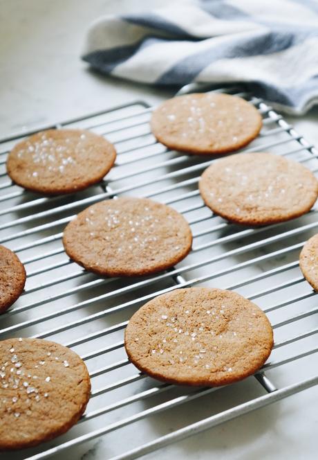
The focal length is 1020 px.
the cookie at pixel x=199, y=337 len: 7.4 cm
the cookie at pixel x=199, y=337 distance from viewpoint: 50.8 cm
